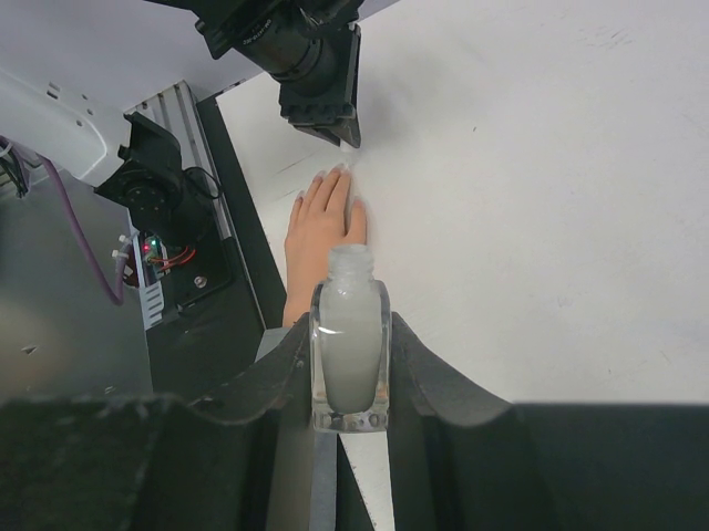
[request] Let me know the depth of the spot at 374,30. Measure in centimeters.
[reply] Maybe 63 cm.
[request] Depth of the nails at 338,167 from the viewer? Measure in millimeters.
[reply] Approximately 520 mm.
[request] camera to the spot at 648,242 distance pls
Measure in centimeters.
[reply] 39 cm from the camera.
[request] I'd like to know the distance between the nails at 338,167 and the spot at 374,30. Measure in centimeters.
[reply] approx 26 cm
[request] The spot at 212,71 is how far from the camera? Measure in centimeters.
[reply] Roughly 71 cm from the viewpoint.
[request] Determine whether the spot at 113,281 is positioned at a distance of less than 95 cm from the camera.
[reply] yes
